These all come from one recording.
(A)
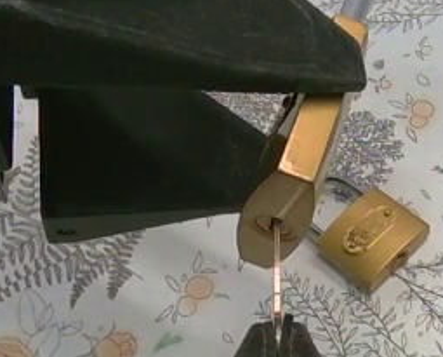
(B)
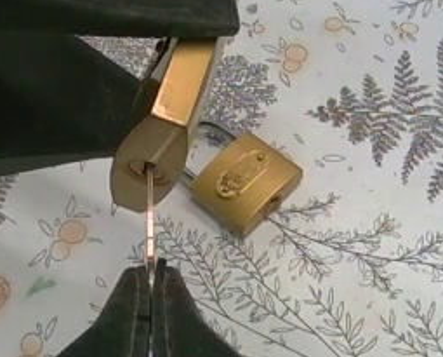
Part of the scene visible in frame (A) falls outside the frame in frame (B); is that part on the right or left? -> Left
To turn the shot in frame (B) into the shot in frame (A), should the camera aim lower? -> No
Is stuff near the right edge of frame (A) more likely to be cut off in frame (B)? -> No
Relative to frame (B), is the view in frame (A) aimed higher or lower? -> Higher
